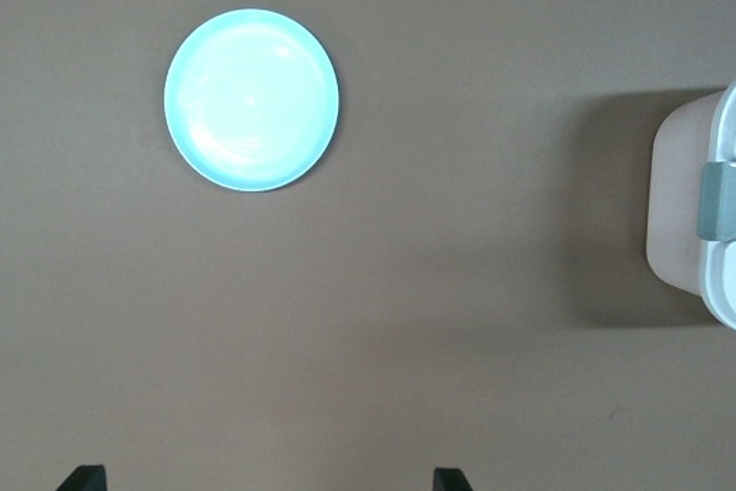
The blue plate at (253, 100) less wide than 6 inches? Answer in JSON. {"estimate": false}
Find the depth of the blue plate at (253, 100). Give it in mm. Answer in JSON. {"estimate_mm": 594}
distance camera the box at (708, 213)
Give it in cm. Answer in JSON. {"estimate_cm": 46.0}
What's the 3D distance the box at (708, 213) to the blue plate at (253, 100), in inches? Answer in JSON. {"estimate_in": 17.3}
